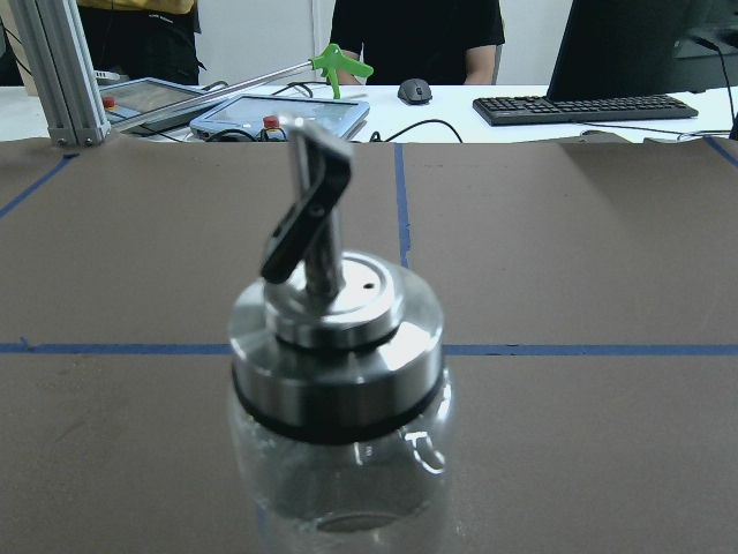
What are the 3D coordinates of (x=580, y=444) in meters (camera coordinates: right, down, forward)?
(0.117, 0.095, 0.297)

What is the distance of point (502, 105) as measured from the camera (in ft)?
3.65

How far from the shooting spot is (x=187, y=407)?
31.9 cm

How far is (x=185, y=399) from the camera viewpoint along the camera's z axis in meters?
0.32

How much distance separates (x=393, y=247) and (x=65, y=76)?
0.45 m

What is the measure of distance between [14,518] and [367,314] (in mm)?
250

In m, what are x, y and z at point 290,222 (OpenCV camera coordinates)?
(-0.017, -0.011, 0.111)

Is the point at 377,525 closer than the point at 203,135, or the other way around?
the point at 377,525

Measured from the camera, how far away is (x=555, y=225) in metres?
0.51

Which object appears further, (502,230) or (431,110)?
(431,110)

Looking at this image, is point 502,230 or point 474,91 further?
point 474,91

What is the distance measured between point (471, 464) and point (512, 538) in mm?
43

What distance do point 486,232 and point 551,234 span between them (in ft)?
0.20

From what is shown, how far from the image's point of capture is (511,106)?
1.11 meters

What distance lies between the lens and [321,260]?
11.7cm

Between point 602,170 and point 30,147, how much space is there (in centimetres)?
70.6

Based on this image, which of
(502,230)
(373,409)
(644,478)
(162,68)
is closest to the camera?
(373,409)

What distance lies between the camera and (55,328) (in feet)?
1.25

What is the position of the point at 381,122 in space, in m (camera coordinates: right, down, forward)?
(0.021, -0.306, 1.073)

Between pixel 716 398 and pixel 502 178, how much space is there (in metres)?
0.34

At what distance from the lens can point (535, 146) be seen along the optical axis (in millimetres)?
687

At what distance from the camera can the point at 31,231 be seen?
1.640 ft

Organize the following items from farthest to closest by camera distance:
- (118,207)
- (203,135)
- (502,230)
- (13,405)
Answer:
1. (203,135)
2. (118,207)
3. (502,230)
4. (13,405)
